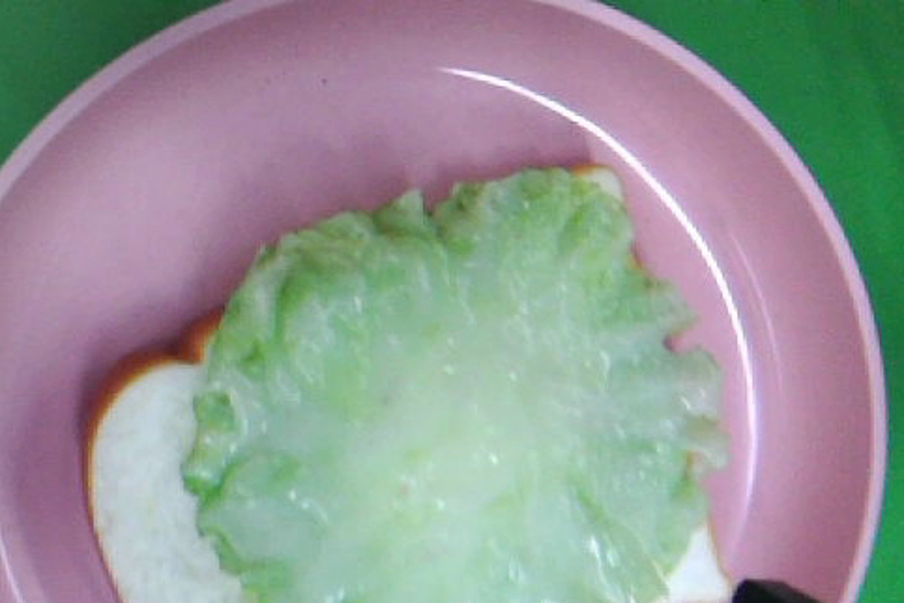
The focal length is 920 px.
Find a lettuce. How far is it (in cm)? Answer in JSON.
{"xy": [452, 431], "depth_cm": 19.5}
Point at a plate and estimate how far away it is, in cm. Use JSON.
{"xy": [40, 281], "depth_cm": 18.9}
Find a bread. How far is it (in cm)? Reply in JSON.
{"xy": [171, 570], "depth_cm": 19.4}
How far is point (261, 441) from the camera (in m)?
0.190
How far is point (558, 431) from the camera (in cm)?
19.9
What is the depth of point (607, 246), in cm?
19.7
